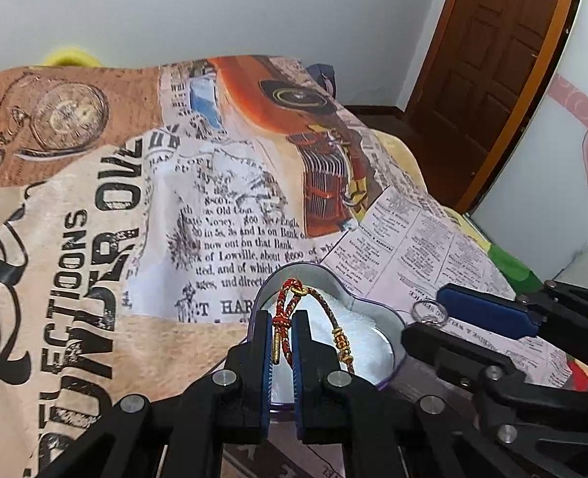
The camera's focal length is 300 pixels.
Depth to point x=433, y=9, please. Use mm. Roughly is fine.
1409 mm
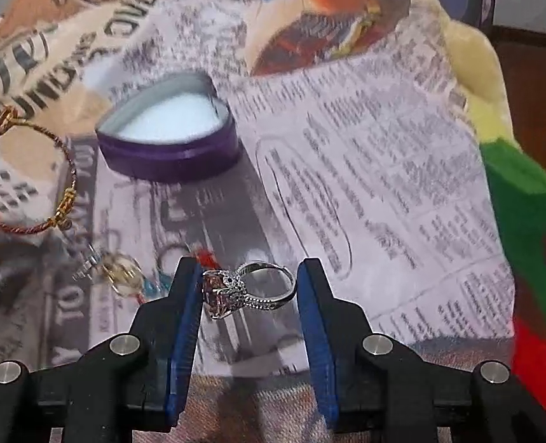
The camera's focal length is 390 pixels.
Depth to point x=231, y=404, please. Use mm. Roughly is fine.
155 mm
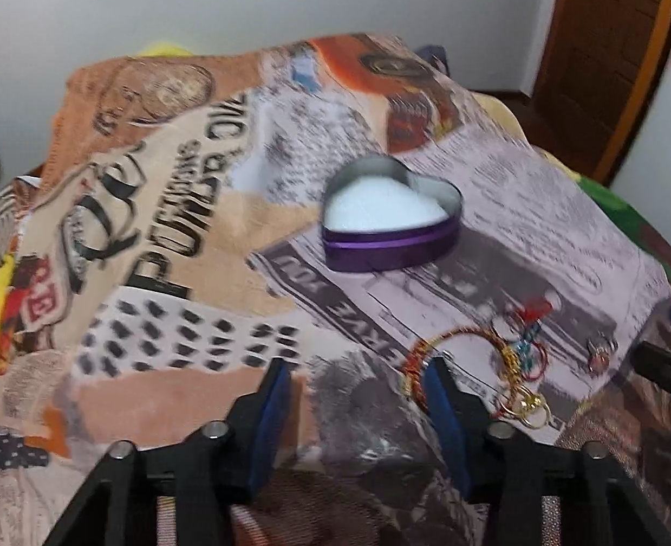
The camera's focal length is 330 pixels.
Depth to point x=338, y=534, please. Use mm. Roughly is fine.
94 mm
